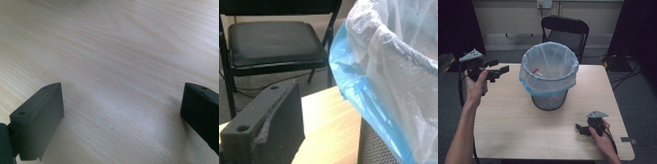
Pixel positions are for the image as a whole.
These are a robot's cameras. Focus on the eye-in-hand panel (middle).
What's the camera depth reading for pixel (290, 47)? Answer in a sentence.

From where the picture was taken, pixel (290, 47) is about 114.9 cm away.

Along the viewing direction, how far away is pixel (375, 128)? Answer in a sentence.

Measured from the camera, pixel (375, 128) is 20.2 cm away.

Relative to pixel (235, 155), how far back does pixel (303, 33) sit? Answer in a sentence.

The additional distance from the camera to pixel (303, 33), beyond pixel (235, 155), is 120.7 cm.

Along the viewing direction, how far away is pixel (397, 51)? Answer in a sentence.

By my estimate, pixel (397, 51) is 18.1 cm from the camera.

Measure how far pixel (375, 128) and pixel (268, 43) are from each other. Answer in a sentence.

The direct distance between pixel (375, 128) and pixel (268, 43) works out to 101.9 cm.

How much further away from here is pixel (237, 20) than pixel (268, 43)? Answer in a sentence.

How much farther pixel (237, 20) is than pixel (268, 43) from the camera: 26.4 cm.

